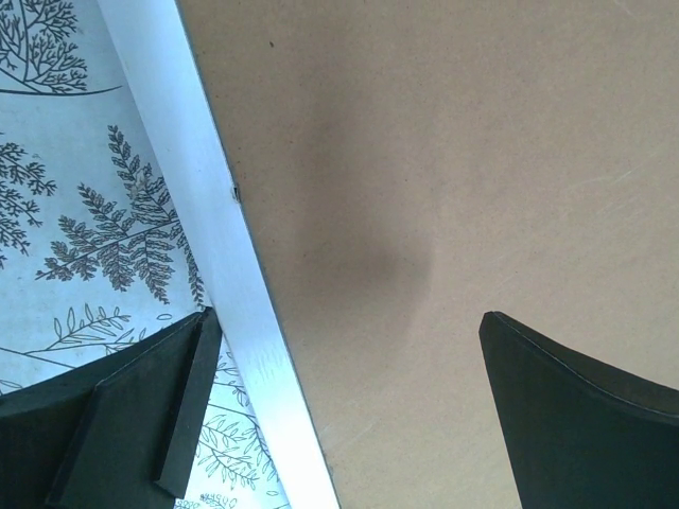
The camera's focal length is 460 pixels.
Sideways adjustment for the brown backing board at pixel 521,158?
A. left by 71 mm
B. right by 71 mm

B

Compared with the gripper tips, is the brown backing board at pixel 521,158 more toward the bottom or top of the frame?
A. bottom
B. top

B

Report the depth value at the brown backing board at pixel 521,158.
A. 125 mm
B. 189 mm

B

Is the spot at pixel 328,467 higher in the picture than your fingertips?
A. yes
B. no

B

